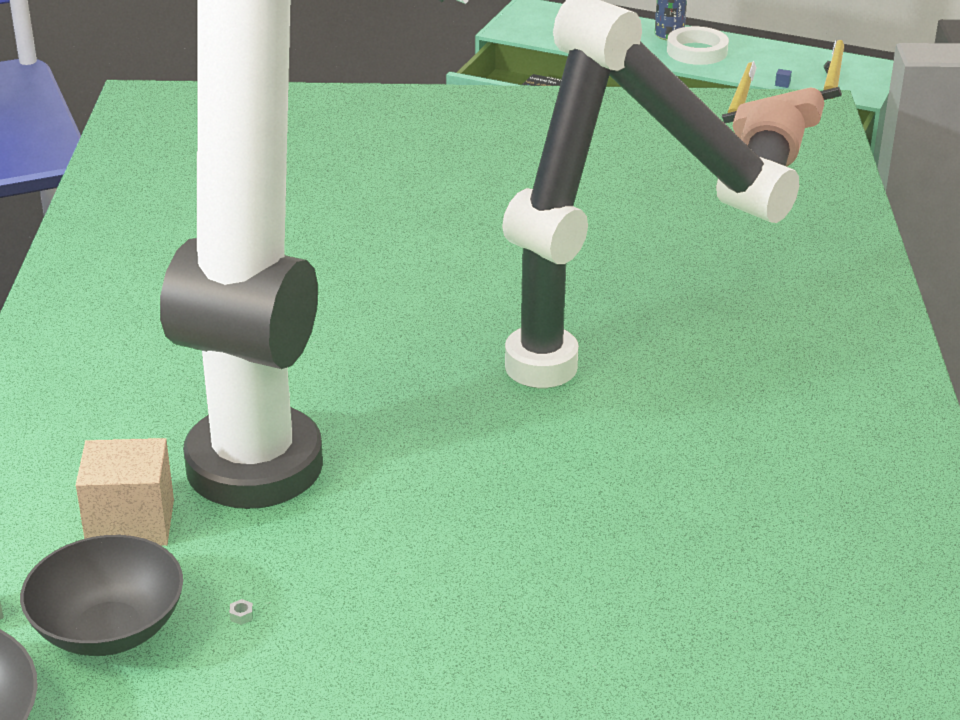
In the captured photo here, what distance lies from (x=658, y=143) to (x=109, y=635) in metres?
1.070

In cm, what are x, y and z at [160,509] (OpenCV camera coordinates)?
(-28.8, 13.5, 157.6)

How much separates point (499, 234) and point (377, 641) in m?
0.697

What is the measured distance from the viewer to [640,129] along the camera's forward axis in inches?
90.17

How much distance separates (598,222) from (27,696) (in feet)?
3.147

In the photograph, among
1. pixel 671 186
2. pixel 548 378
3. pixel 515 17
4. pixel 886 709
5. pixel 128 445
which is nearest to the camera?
pixel 886 709

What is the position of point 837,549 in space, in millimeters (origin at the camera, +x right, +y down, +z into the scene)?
(327, 173, 1600)

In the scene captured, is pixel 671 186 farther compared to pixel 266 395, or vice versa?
pixel 671 186

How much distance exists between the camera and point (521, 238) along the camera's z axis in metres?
1.727

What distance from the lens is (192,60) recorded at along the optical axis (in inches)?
156.43

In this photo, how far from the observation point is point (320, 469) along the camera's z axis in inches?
66.20

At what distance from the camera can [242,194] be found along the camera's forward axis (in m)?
1.505

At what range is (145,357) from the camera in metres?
1.852

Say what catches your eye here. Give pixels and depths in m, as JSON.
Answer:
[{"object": "nut", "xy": [243, 608], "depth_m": 1.527}]

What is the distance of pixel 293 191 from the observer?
2150mm

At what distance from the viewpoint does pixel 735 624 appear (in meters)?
1.518

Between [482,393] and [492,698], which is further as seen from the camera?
[482,393]

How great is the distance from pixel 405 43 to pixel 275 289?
2.613m
